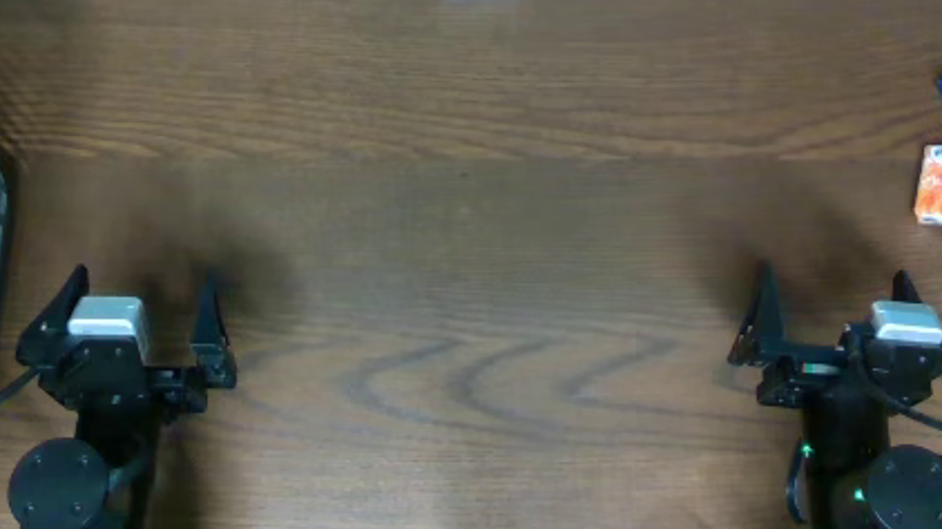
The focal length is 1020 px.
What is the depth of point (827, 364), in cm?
69.3
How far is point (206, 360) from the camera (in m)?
0.709
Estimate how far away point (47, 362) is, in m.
0.683
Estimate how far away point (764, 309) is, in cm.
71.9
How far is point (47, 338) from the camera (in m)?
0.693
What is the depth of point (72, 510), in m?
0.579
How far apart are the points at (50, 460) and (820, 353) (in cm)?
50.1
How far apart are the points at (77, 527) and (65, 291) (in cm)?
20.0
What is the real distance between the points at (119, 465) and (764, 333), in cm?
44.2
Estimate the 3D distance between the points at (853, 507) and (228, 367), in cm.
41.6
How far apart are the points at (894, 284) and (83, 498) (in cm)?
58.4
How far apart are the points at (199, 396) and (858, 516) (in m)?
0.439
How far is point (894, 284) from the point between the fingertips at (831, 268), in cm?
4.8
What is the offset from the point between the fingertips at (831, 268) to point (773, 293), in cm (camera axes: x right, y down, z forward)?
-5.4, 1.6, -3.0
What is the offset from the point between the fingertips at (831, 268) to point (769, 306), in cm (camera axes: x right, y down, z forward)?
-6.0, 2.5, -4.0
